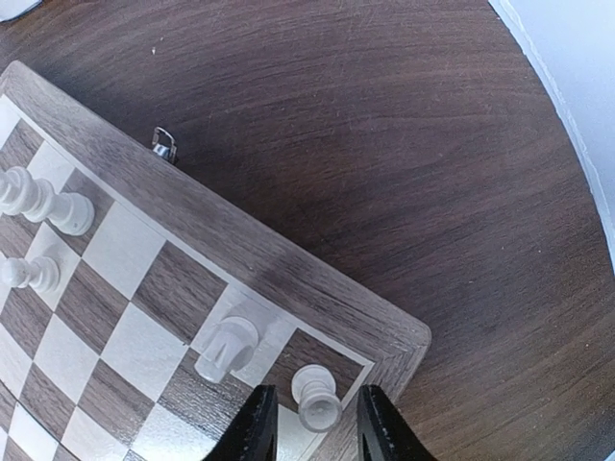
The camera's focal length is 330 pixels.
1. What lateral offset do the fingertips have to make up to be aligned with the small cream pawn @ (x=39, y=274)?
left 116 mm
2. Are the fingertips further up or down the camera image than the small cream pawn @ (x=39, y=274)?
down
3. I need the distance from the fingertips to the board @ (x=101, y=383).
about 93 mm
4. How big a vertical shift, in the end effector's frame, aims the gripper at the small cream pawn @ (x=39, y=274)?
up 28 mm
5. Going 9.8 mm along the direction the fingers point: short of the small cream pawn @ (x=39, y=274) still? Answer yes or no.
yes
